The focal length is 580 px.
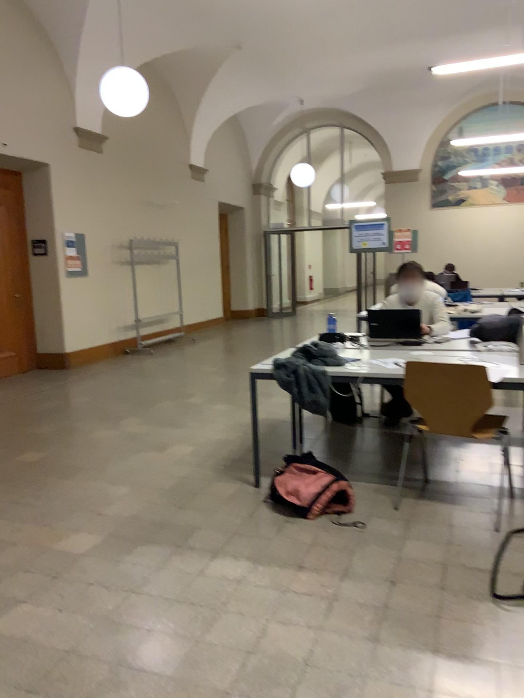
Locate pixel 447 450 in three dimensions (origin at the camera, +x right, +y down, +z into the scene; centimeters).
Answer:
(126, 73, 391)

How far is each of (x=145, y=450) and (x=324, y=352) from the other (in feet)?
5.07

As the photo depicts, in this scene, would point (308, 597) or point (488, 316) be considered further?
point (488, 316)

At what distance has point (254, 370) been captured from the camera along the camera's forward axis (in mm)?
3361

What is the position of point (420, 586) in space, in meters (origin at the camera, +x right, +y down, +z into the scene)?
(0.65, 1.00, 2.36)

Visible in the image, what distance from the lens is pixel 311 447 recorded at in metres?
4.19

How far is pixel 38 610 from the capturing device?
2.24 m

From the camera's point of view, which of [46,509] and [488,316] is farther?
[488,316]

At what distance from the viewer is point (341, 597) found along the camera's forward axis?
7.52ft

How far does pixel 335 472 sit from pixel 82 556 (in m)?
1.44

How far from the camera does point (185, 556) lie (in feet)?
8.63

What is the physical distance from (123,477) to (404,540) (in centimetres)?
178

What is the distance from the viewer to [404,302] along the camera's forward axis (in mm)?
4457

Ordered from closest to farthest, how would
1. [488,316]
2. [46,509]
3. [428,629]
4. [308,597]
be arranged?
[428,629] → [308,597] → [46,509] → [488,316]

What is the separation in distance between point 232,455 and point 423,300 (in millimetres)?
1842

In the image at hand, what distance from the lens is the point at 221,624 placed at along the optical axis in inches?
83.9

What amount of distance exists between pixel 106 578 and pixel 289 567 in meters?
0.78

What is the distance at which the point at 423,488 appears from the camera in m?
3.36

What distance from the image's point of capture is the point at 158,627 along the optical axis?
2123 millimetres

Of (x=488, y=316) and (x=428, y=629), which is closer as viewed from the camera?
(x=428, y=629)

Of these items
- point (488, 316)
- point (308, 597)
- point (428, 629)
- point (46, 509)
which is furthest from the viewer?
point (488, 316)

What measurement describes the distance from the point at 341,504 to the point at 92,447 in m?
2.04

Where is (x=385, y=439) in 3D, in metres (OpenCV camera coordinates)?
(0.91, 0.72, 4.25)
